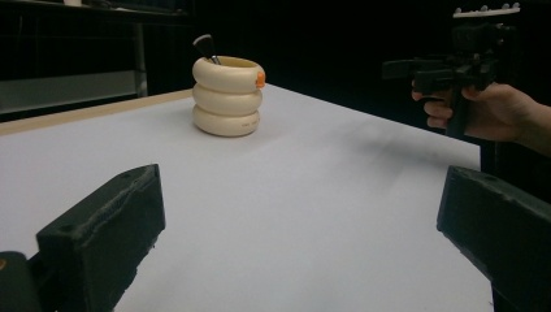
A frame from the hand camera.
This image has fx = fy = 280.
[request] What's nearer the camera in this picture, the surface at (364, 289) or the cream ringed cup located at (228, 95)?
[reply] surface at (364, 289)
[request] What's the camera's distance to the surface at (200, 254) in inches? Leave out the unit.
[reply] 8.7
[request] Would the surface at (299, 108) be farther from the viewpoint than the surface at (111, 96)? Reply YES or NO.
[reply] NO.
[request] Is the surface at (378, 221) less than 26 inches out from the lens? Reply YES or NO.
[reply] YES.
